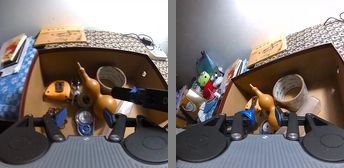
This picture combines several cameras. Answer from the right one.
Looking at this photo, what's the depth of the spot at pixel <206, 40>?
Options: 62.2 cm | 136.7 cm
62.2 cm
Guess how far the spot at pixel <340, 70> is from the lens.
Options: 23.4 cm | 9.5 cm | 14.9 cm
14.9 cm
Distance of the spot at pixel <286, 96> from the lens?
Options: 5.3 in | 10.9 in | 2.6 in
10.9 in
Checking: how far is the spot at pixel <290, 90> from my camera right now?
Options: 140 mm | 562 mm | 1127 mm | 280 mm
280 mm
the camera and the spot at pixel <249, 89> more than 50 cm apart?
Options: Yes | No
No
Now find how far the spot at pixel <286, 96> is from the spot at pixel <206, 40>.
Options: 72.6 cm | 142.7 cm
72.6 cm
